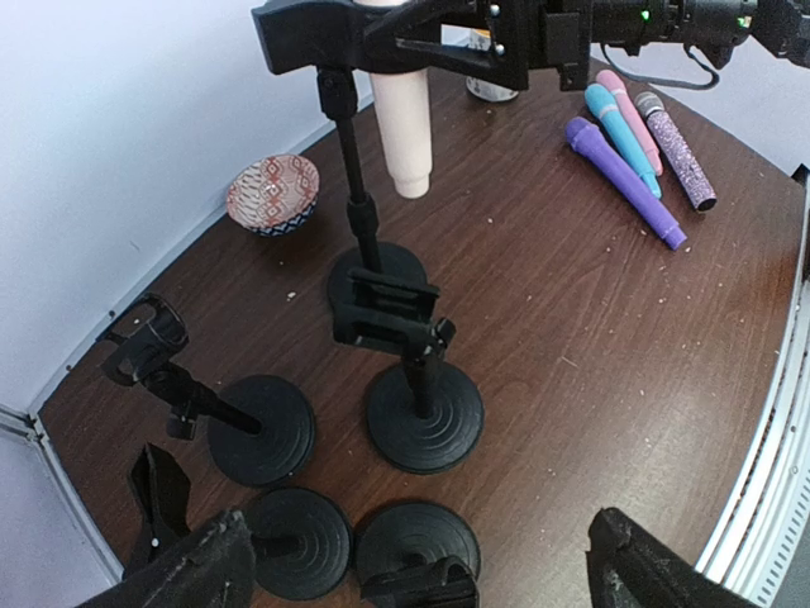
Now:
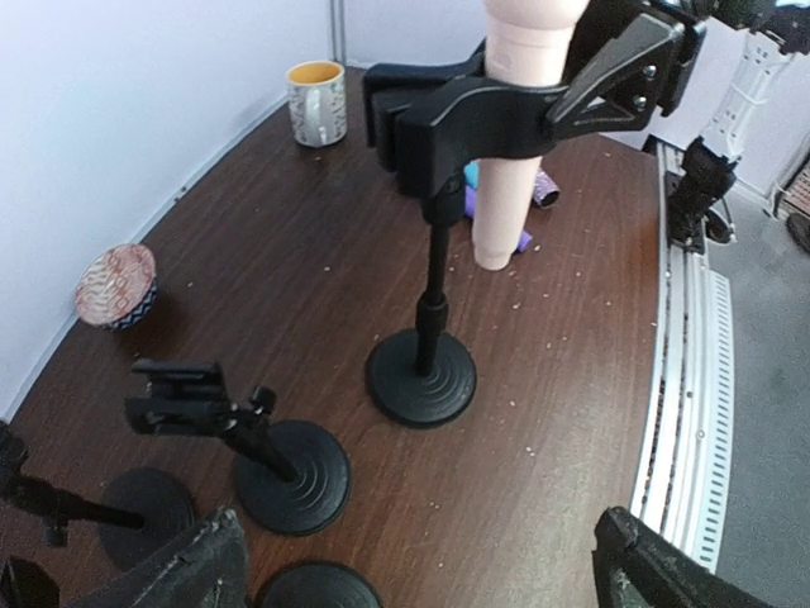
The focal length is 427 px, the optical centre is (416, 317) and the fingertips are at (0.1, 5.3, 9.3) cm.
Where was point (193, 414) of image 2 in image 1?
[408, 332]
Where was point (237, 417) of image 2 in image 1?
[432, 344]
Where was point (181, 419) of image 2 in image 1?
[390, 335]
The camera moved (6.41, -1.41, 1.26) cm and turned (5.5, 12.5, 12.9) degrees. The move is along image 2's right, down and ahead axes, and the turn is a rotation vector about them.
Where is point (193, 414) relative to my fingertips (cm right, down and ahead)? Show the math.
In image 1: (408, 332)
Lens distortion: too large to triangulate
Depth ≈ 18.6 cm
Right of the camera ≈ -10.9 cm
Down from the camera ≈ 4.8 cm
Offset = (right, down, depth) − fingertips = (-10.9, 4.8, 18.6) − (0.1, 5.3, 9.3) = (-11.0, -0.5, 9.3) cm
If I closed now, would that point be between the fingertips? no
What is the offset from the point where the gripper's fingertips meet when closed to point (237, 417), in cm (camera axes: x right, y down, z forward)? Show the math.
In image 1: (432, 344)
Lens distortion: too large to triangulate
Depth ≈ 22.1 cm
Right of the camera ≈ -10.1 cm
Down from the camera ≈ 5.6 cm
Offset = (right, down, depth) − fingertips = (-10.1, 5.6, 22.1) − (0.1, 5.3, 9.3) = (-10.2, 0.3, 12.8) cm
If I closed now, would that point be between the fingertips? no
